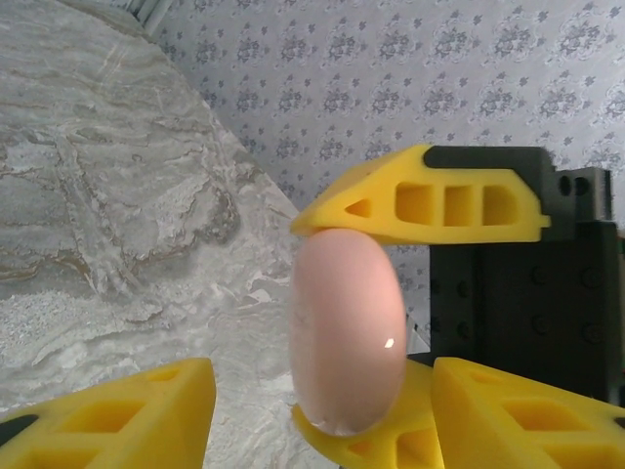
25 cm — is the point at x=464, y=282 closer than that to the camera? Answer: Yes.
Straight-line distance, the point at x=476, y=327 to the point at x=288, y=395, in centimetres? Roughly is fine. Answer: Roughly 35 cm in a straight line.
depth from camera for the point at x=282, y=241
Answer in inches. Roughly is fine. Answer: Roughly 24 in from the viewpoint.
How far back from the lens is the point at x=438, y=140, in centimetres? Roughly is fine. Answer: Roughly 65 cm.
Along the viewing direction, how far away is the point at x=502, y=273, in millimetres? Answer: About 135 mm.
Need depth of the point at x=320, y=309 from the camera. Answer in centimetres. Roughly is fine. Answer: The camera is 8 cm from the point at x=320, y=309.
